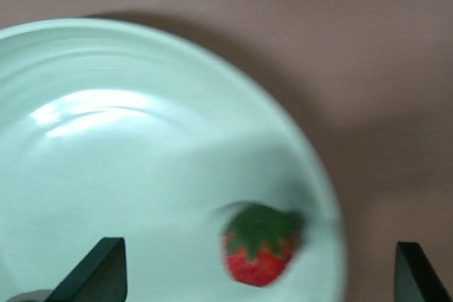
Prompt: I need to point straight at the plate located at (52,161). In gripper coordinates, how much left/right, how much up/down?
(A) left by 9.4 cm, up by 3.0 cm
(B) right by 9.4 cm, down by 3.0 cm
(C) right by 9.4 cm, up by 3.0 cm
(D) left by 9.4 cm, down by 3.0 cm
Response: (A)

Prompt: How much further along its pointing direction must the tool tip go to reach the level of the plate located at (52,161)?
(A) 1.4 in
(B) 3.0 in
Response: (A)

